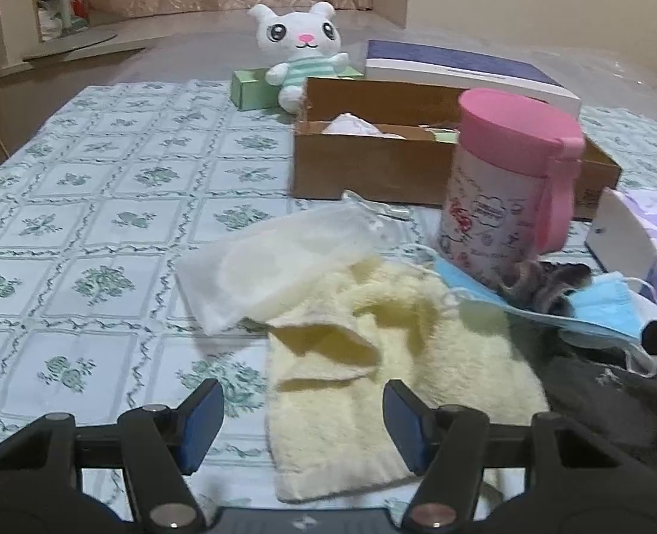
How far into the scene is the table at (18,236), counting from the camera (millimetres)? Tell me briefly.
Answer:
The depth is 344 mm.
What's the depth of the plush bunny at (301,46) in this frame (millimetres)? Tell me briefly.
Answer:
Around 553 mm.
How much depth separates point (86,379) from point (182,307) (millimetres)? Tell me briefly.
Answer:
Close to 56 mm.
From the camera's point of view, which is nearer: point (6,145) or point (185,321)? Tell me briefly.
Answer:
Closer: point (185,321)
